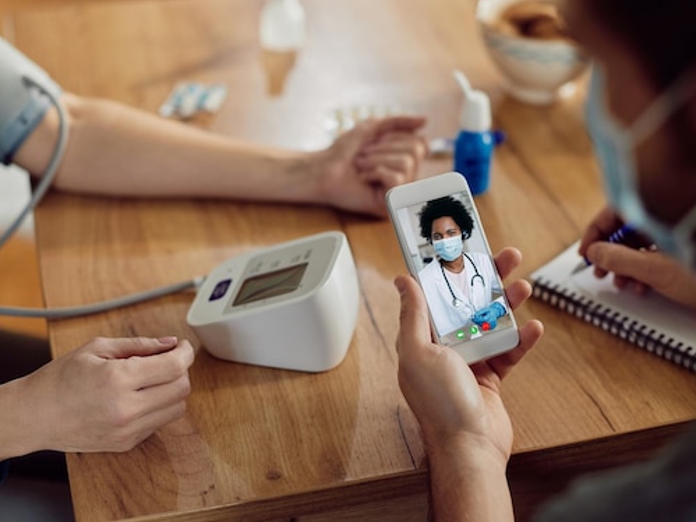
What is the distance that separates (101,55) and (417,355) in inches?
33.8

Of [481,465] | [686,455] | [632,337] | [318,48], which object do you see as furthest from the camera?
[318,48]

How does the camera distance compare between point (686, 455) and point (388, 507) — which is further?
point (388, 507)

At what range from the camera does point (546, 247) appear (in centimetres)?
115

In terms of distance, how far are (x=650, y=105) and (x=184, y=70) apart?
1046mm

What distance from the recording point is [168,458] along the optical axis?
2.95ft

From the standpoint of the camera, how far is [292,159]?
124 cm

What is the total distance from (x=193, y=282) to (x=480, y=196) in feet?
1.24

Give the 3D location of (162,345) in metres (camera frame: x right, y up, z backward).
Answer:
(-0.18, -0.08, -0.95)

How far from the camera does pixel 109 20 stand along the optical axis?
1607 millimetres

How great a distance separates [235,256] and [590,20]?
26.3 inches

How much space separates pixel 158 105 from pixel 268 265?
1.52 feet

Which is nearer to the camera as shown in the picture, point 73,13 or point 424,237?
point 424,237

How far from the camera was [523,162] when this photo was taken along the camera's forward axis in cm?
130

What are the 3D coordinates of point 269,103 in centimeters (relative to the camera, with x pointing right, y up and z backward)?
(-11, 22, -141)

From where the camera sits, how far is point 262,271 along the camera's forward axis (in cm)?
103

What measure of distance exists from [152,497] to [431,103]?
0.74m

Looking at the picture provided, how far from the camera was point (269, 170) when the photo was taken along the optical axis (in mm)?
1229

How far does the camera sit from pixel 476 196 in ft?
4.05

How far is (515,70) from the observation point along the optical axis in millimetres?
1384

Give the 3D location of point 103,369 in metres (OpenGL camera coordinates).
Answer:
(-0.22, -0.10, -0.90)

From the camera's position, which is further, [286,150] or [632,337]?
[286,150]

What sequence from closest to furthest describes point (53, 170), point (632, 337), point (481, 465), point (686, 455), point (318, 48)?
point (686, 455) → point (481, 465) → point (632, 337) → point (53, 170) → point (318, 48)
